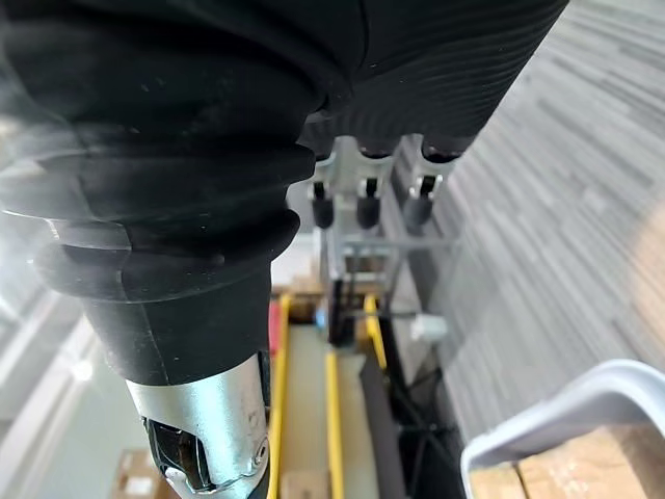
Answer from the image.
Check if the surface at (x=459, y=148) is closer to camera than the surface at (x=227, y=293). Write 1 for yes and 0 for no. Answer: 0
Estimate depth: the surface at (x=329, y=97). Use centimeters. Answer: Looks like 6.2 centimetres.
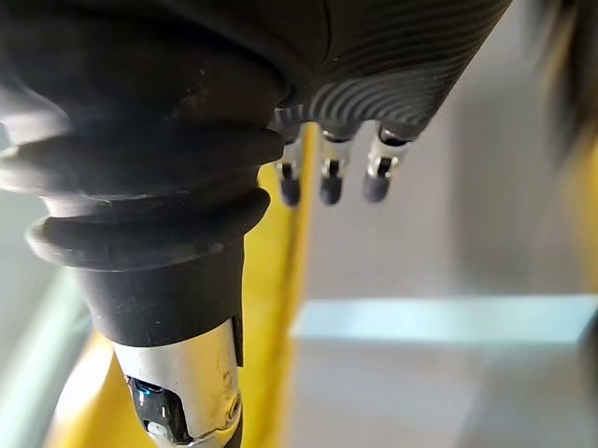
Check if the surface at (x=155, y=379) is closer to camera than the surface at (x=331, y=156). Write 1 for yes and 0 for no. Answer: 1
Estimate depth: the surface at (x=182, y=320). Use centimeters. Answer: Looks like 6.7 centimetres.
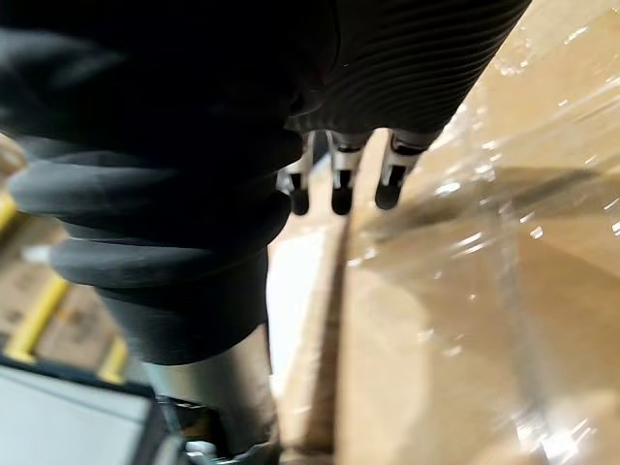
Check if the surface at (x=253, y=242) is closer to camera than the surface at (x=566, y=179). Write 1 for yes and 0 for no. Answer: 1
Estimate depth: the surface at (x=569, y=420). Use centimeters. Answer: Looks like 8.9 centimetres.
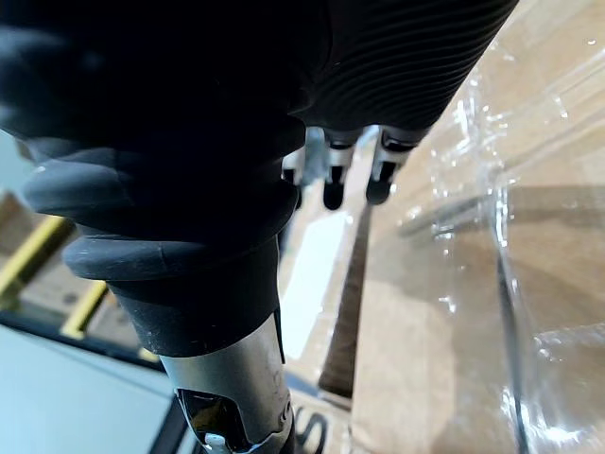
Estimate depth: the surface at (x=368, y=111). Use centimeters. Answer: Looks like 8.0 centimetres.
